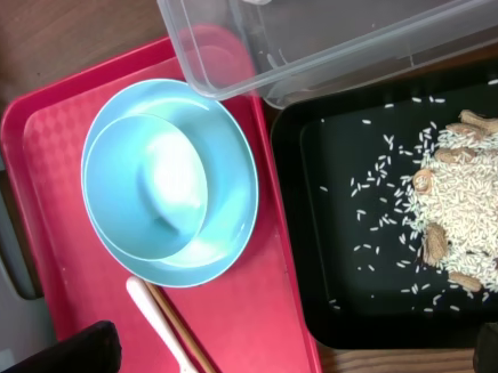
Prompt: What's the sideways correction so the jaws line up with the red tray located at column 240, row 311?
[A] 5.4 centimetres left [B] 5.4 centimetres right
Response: A

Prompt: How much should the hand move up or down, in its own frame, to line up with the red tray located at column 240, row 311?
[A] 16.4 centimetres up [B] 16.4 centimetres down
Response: B

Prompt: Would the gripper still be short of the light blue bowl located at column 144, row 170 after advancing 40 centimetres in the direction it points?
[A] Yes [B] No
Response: B

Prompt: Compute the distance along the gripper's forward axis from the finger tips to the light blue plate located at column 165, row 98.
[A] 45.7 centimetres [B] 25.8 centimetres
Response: B

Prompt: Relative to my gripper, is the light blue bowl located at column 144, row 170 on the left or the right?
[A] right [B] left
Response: B

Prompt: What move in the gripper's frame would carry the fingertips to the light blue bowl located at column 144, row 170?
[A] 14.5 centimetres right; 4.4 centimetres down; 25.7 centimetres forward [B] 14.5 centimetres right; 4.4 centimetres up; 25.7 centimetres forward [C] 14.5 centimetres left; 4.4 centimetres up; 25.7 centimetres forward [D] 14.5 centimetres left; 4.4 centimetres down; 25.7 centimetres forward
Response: D

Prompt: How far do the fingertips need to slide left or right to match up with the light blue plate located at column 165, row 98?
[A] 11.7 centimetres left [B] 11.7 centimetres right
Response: A

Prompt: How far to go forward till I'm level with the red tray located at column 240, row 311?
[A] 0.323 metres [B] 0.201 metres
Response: B

